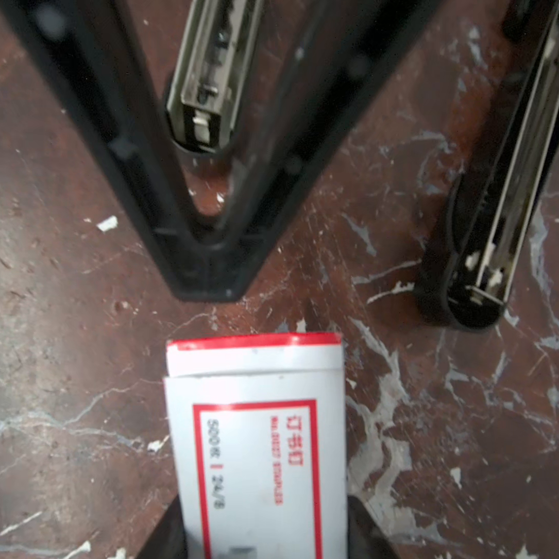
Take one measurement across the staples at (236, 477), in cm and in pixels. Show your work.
Actual size ≈ 3.8 cm
Edge pixels: (177, 479), (345, 475)
Apparent size = √((345 - 177)² + (479 - 475)²) = 168 px
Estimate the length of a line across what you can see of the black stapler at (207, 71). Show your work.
Actual size ≈ 2.3 cm
Edge pixels: (176, 64), (245, 81)
Apparent size = √((245 - 176)² + (81 - 64)²) = 71 px
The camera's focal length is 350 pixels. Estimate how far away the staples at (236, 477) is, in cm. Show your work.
Depth = focal length · actual size / apparent size = 350 · 3.8 / 168 = 7.9 cm
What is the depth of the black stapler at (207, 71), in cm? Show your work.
Depth = focal length · actual size / apparent size = 350 · 2.3 / 71 = 11.3 cm
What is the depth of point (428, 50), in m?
0.160
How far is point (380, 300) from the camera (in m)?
0.151
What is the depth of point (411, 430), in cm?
15.0
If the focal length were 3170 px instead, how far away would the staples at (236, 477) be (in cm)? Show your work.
Depth = focal length · actual size / apparent size = 3170 · 3.8 / 168 = 71.7 cm
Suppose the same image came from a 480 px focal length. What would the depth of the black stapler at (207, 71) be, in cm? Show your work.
Depth = focal length · actual size / apparent size = 480 · 2.3 / 71 = 15.5 cm
